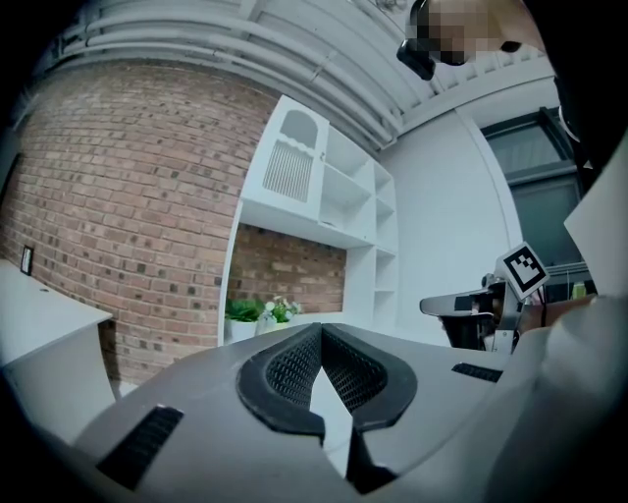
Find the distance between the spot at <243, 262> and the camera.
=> 697 mm
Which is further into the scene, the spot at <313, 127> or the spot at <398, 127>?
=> the spot at <398, 127>
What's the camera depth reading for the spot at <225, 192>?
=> 672 mm
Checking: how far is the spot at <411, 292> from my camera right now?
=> 1051 mm
